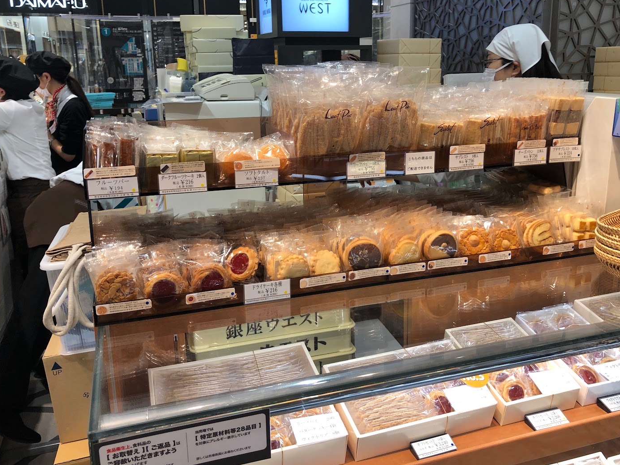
For this image, determine the depth of the woman wearing black cap at pixel 62,108.

349 centimeters

Checking: how far is the cardboard box at pixel 69,389 from my camera right now?

201 centimeters

Measure how far the spot at 382,118 and the cardboard box at pixel 69,389 are from each other.

119 centimeters

Of the spot at 59,86 and the plastic storage bin, which sits deeper in the scene?

The spot at 59,86

